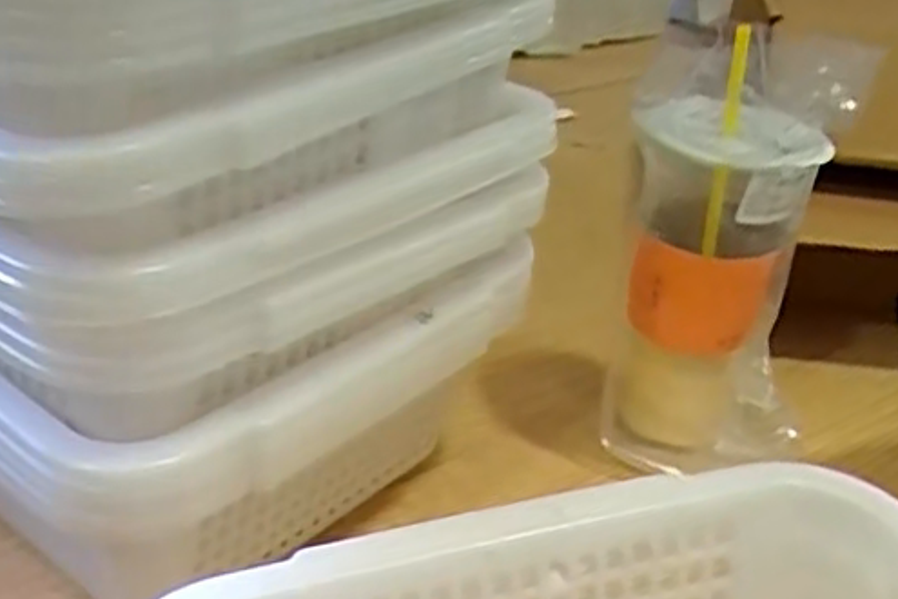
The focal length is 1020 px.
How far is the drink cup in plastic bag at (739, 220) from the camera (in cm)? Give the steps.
Edges: (765, 28), (671, 474)
Real size ≈ 23.2 cm
Size in the image = √((765 - 671)² + (474 - 28)²) = 456 px
Depth = focal length · real size / size in the image = 1020 · 23.2 / 456 = 51.9 cm
